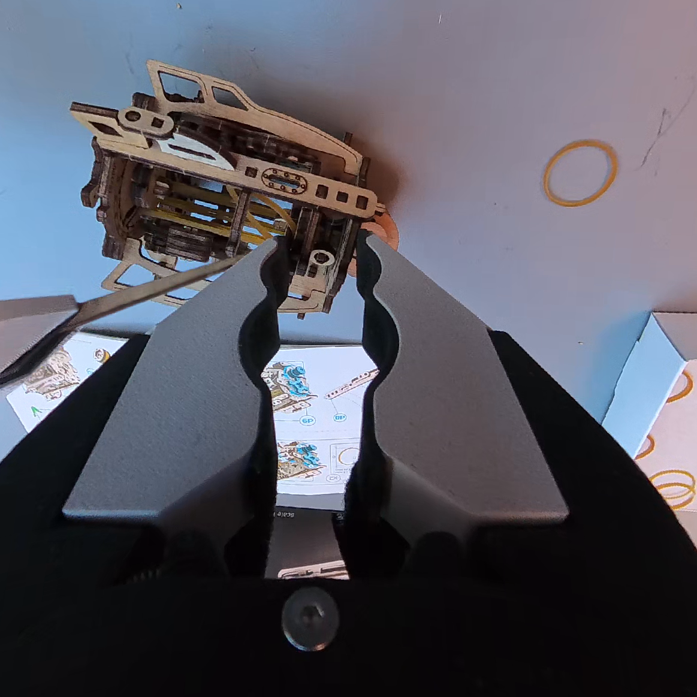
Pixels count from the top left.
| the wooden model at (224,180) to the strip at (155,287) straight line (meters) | 0.045 |
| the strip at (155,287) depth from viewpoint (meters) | 0.154 |
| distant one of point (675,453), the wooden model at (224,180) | point (675,453) |
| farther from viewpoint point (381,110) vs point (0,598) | point (381,110) |
